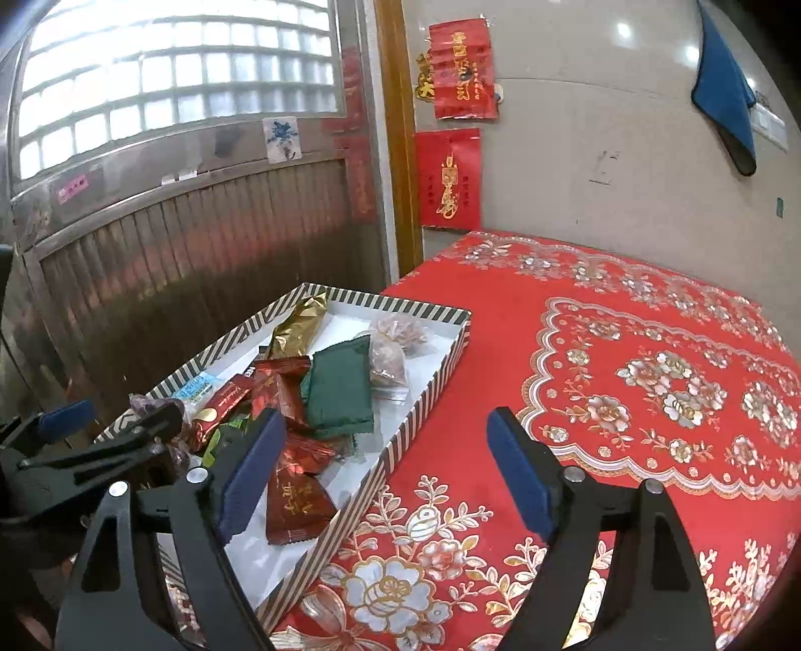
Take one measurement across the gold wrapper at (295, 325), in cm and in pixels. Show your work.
Real size ≈ 3.9 cm
Edges: (284, 319), (315, 335)
Apparent size = √((315 - 284)² + (335 - 319)²) = 35 px
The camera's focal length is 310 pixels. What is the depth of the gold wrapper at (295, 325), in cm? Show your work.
Depth = focal length × real size / apparent size = 310 × 3.9 / 35 = 34.5 cm
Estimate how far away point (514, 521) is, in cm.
15.5
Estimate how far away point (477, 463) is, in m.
0.198
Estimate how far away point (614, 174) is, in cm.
46.9
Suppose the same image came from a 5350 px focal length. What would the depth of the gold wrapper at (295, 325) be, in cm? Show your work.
Depth = focal length × real size / apparent size = 5350 × 3.9 / 35 = 596.1 cm
